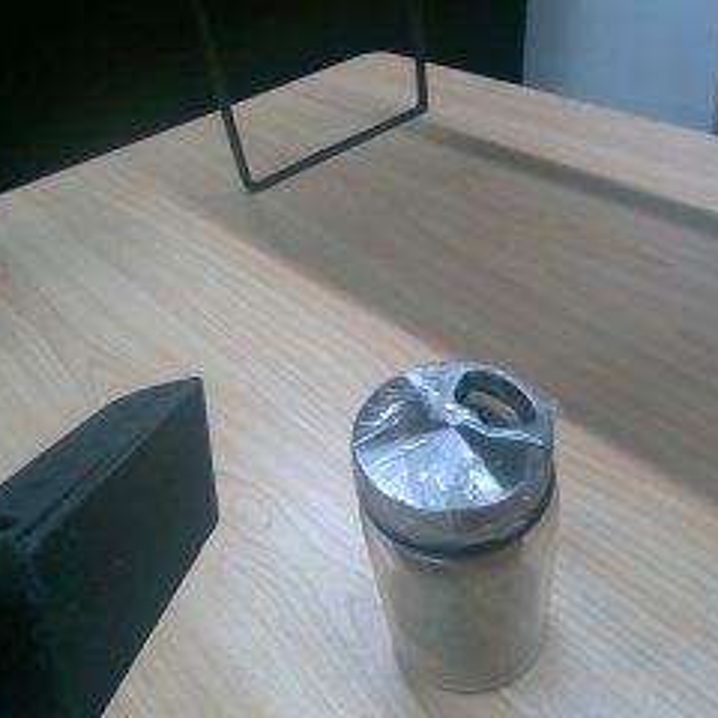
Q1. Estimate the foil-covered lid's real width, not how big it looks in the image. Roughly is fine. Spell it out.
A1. six centimetres

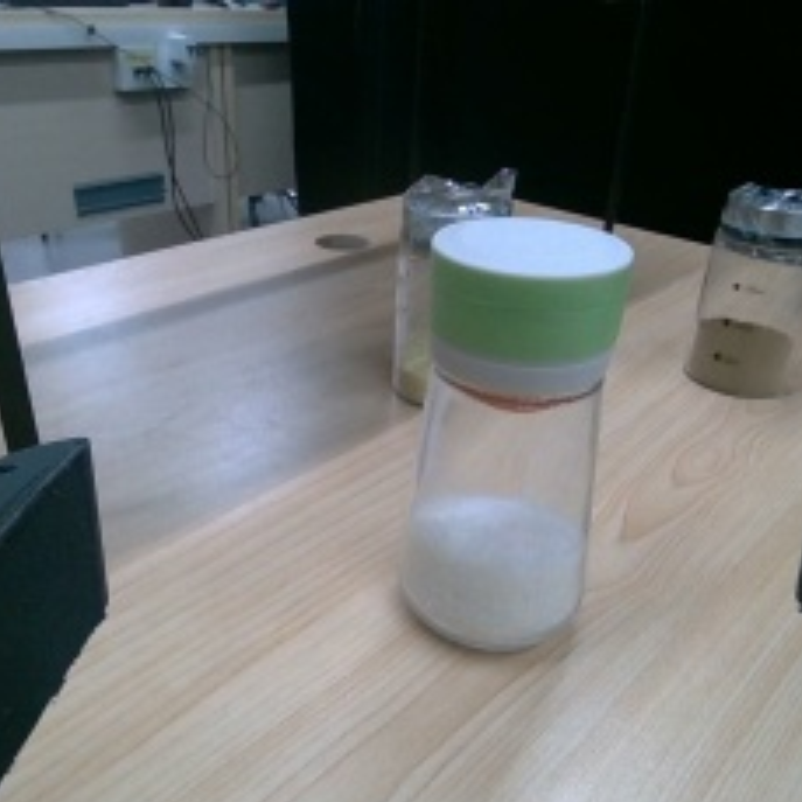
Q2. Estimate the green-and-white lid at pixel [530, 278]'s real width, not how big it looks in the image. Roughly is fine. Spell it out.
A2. six centimetres

